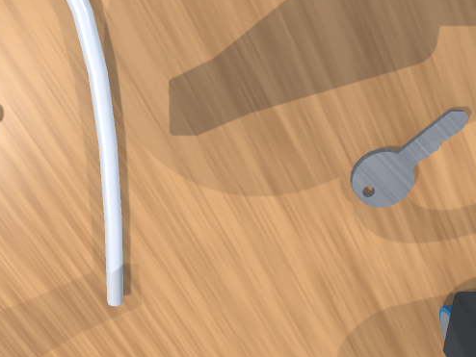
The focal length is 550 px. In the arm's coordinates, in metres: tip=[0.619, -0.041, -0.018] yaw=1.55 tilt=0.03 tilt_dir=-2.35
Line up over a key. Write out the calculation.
Key: pixel (401, 163)
Spot straight below the gripper: (205, 181)
Error right in the image ~ 0.062 m
Error up in the image ~ 0.007 m
Image right, in the arm's axes = (cos(yaw), sin(yaw)) = (cos(1.55), sin(1.55)) = (0.021, 1.000)
Image up, in the arm's axes = (-sin(yaw), cos(yaw)) = (-1.000, 0.021)
Move = error right * image right + error up * image up = 0.062 * (0.021, 1.000) + 0.007 * (-1.000, 0.021) = (-0.006, 0.062) m
Goal = tip + move = (0.619, -0.041) + (-0.006, 0.062) = (0.613, 0.021) m
Distance to move = sqrt((-0.006)**2 + 0.062**2) = 0.062 m
Already lined up (within 0.02 m)? 0.062 >= 0.02, so no
